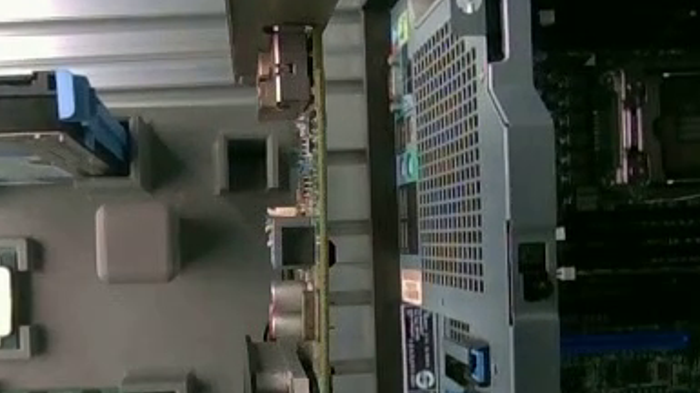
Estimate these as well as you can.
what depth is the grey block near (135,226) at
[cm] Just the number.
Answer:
26
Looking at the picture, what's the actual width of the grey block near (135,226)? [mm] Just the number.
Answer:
29
